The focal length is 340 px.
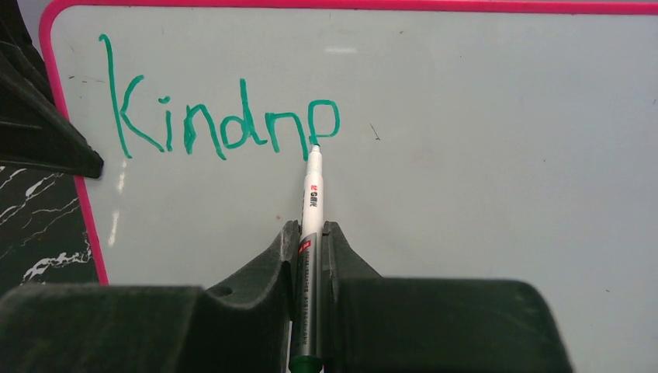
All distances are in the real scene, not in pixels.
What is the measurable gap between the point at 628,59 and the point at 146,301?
0.799 ft

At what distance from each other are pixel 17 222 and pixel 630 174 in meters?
0.590

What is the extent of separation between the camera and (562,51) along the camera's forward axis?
17.7 cm

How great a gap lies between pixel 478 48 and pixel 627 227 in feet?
0.494

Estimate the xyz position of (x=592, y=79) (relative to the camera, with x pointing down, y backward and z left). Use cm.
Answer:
(-6.0, -18.1, -14.3)

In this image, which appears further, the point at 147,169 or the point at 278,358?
the point at 147,169

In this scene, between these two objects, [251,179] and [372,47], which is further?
[251,179]

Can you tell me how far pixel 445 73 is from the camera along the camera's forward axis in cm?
18.0

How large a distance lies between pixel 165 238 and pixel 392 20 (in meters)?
0.187

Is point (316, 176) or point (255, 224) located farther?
point (255, 224)

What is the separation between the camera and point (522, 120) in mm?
188

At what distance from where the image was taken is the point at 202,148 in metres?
0.196

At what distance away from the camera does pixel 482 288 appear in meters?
0.034

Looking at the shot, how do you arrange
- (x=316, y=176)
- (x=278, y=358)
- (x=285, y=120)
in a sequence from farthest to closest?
(x=285, y=120)
(x=316, y=176)
(x=278, y=358)

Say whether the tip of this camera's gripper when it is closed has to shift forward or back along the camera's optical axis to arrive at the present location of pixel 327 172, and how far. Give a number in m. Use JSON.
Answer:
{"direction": "forward", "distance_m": 0.050}

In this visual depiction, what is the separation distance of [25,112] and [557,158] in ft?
0.977

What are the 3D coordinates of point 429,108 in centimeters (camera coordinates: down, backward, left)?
(-4.5, -18.6, -5.6)

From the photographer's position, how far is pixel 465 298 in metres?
0.033

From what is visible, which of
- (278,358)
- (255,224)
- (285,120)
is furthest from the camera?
(255,224)

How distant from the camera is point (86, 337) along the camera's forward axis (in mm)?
31

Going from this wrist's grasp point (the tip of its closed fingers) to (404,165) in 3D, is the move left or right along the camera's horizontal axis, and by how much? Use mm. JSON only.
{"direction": "right", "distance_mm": 52}

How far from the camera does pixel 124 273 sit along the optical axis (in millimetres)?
224

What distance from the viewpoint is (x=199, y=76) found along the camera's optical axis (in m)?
0.183

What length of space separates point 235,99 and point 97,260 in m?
0.145

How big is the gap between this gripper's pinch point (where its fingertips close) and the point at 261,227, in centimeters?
7.2

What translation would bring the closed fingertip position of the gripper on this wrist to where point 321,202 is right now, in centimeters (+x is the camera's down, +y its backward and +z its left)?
(-1.2, -0.8, -0.4)

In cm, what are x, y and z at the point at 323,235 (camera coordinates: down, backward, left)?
(1.7, -12.3, 0.2)
